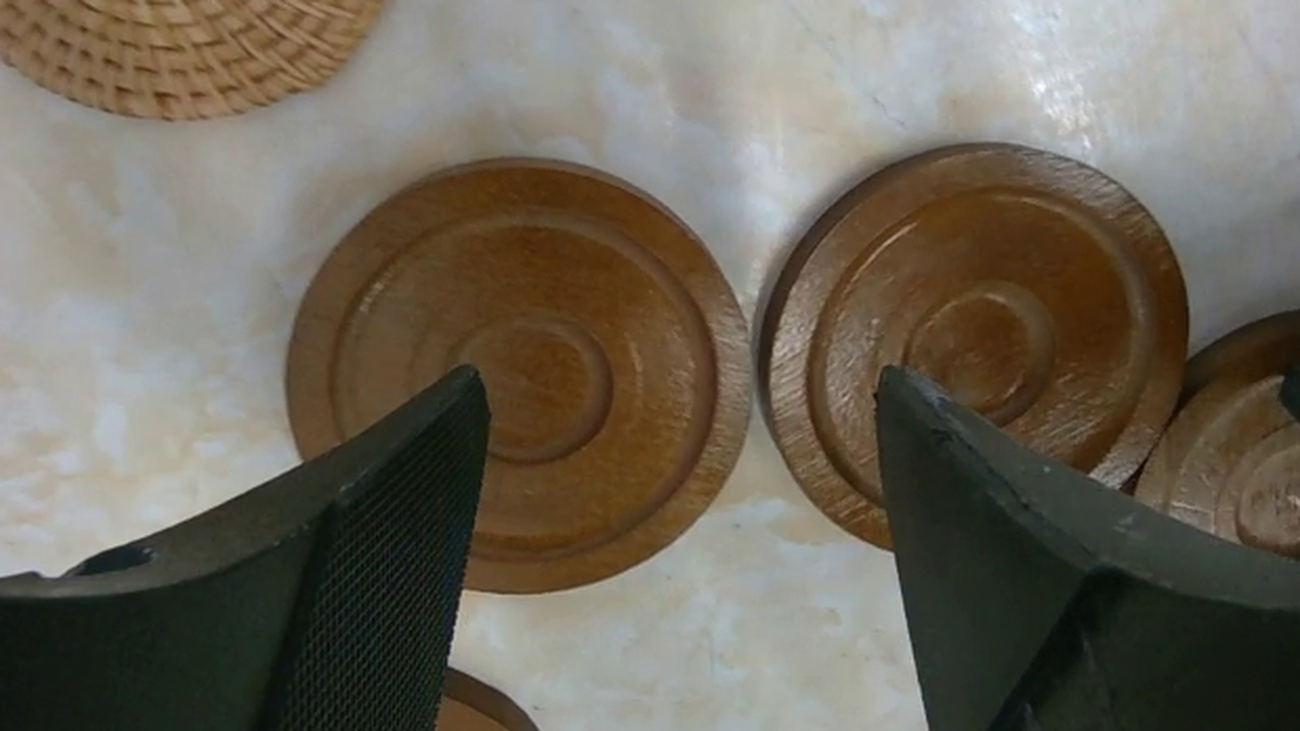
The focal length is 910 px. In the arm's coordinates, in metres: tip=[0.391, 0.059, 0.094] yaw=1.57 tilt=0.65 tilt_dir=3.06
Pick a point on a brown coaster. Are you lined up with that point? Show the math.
Brown coaster: pixel (519, 272)
Going straight down, the gripper lands at: (662, 295)
Error right in the image ≈ -0.032 m
Error up in the image ≈ 0.006 m
Image right, in the arm's axes = (cos(yaw), sin(yaw)) = (cos(1.57), sin(1.57)) = (0.001, 1.000)
Image up, in the arm's axes = (-sin(yaw), cos(yaw)) = (-1.000, 0.001)
Move = error right * image right + error up * image up = -0.032 * (0.001, 1.000) + 0.006 * (-1.000, 0.001) = (-0.006, -0.032) m
New position = tip + move = (0.391, 0.059) + (-0.006, -0.032) = (0.385, 0.027) m
Length of the move = sqrt((-0.006)^2 + (-0.032)^2) = 0.033 m
Lined up (within 0.02 m)? 0.033 >= 0.02, so no
